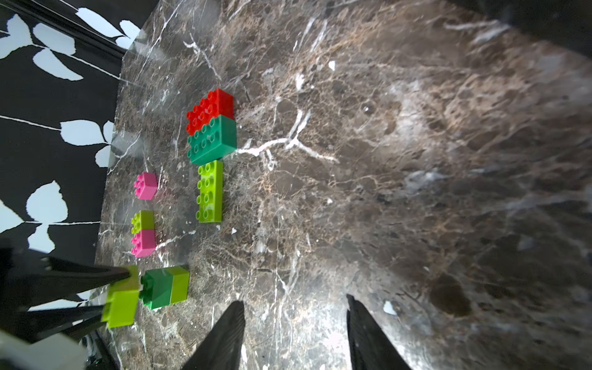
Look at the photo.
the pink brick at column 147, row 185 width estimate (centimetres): 4
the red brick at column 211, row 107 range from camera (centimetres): 22
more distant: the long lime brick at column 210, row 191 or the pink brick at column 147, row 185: pink brick
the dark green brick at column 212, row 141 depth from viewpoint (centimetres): 21
